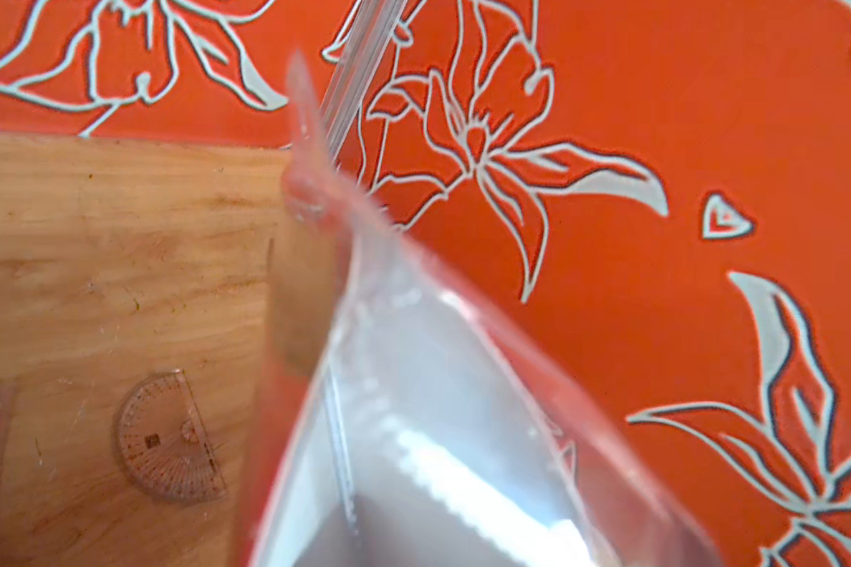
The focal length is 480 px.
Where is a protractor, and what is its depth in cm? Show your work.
Position in the image: (168, 459)
Opposite edges: (139, 383), (183, 501)
Apparent size = √((183 - 139)² + (501 - 383)²) = 126 px
Real size ≈ 8.5 cm
Depth = focal length × real size / apparent size = 480 × 8.5 / 126 = 32.4 cm
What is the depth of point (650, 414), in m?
0.491
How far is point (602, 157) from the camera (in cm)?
47.5
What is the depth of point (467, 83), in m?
0.554
